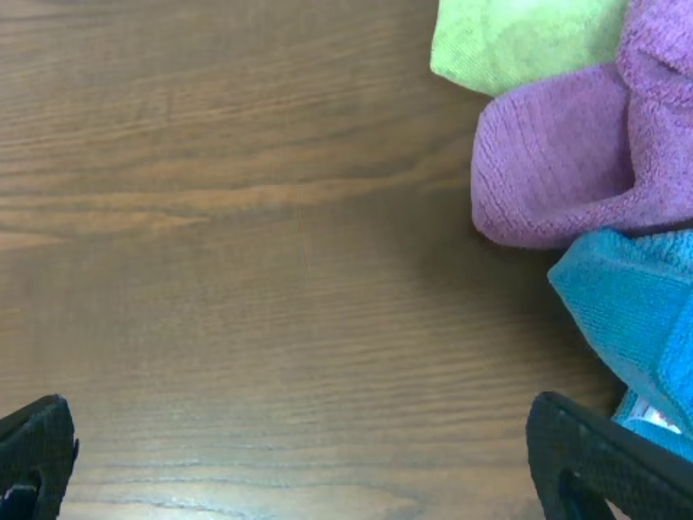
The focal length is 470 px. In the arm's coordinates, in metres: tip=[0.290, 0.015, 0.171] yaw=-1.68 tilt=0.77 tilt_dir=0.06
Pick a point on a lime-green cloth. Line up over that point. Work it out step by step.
Lime-green cloth: at (507, 42)
Spot straight below the gripper: (346, 423)
Error right in the picture ≈ 0.108 m
Error up in the picture ≈ 0.225 m
Picture right, in the arm's axes = (cos(yaw), sin(yaw)) = (cos(-1.68), sin(-1.68)) = (-0.109, -0.994)
Picture up, in the arm's axes = (-sin(yaw), cos(yaw)) = (0.994, -0.109)
Move = error right × picture right + error up × picture up = 0.108 × (-0.109, -0.994) + 0.225 × (0.994, -0.109) = (0.212, -0.132) m
New position = tip + move = (0.290, 0.015) + (0.212, -0.132) = (0.502, -0.117) m
Length of the move = √(0.212² + (-0.132)²) = 0.250 m
Lined up to begin with (within 0.02 m)? 0.250 ≥ 0.02, so no
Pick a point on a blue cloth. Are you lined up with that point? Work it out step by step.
Blue cloth: at (659, 291)
Spot straight below the gripper: (346, 423)
Error right in the picture ≈ 0.137 m
Error up in the picture ≈ 0.054 m
Picture right, in the arm's axes = (cos(yaw), sin(yaw)) = (cos(-1.68), sin(-1.68)) = (-0.109, -0.994)
Picture up, in the arm's axes = (-sin(yaw), cos(yaw)) = (0.994, -0.109)
Move = error right × picture right + error up × picture up = 0.137 × (-0.109, -0.994) + 0.054 × (0.994, -0.109) = (0.039, -0.142) m
New position = tip + move = (0.290, 0.015) + (0.039, -0.142) = (0.329, -0.127) m
Length of the move = √(0.039² + (-0.142)²) = 0.147 m
Lined up (within 0.02 m)? 0.147 ≥ 0.02, so no
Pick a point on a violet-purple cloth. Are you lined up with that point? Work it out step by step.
Violet-purple cloth: at (617, 145)
Spot straight below the gripper: (346, 423)
Error right in the picture ≈ 0.159 m
Error up in the picture ≈ 0.150 m
Picture right, in the arm's axes = (cos(yaw), sin(yaw)) = (cos(-1.68), sin(-1.68)) = (-0.109, -0.994)
Picture up, in the arm's axes = (-sin(yaw), cos(yaw)) = (0.994, -0.109)
Move = error right × picture right + error up × picture up = 0.159 × (-0.109, -0.994) + 0.150 × (0.994, -0.109) = (0.132, -0.174) m
New position = tip + move = (0.290, 0.015) + (0.132, -0.174) = (0.422, -0.159) m
Length of the move = √(0.132² + (-0.174)²) = 0.218 m
Lined up (within 0.02 m)? 0.218 ≥ 0.02, so no
